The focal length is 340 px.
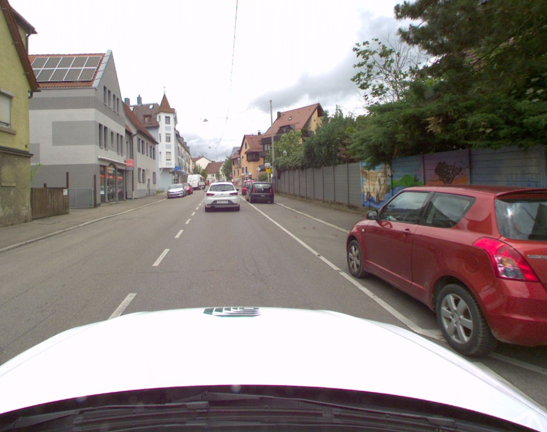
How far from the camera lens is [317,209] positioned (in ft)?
56.8

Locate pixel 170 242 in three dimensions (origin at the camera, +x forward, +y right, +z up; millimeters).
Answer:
(8397, -2620, -652)

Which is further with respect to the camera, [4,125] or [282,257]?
[4,125]

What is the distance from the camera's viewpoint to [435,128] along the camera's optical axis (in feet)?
23.7

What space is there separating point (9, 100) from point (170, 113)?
4508cm

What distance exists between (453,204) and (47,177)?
23931 mm

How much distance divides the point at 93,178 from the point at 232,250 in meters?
17.9

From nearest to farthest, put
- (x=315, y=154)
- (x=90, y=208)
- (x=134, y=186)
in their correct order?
(x=315, y=154) → (x=90, y=208) → (x=134, y=186)

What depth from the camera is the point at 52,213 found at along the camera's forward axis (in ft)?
50.1

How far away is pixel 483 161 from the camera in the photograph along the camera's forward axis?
8325 mm

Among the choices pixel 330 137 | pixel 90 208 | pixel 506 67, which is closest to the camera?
pixel 506 67

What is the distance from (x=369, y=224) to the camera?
5266 mm

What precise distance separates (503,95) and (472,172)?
6.38ft

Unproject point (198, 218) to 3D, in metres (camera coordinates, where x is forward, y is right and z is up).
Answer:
(13.51, -3.09, -0.10)

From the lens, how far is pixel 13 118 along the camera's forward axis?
11863 millimetres

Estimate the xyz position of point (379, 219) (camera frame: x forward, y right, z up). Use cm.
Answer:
(514, 146, -2)

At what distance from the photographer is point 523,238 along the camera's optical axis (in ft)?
10.2

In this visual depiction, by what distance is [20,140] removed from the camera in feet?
40.6

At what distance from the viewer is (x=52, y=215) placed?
1546 cm

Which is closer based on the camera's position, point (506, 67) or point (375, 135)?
point (506, 67)

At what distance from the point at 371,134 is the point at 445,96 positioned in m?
2.30

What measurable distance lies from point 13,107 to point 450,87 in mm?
14744

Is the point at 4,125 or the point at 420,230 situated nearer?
the point at 420,230
